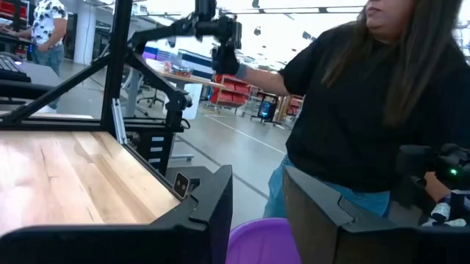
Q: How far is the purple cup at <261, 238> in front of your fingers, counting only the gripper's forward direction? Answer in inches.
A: 3.1
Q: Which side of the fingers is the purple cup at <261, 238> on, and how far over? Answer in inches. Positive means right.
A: 0.5
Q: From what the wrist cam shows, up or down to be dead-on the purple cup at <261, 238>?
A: down
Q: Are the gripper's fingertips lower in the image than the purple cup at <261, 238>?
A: no
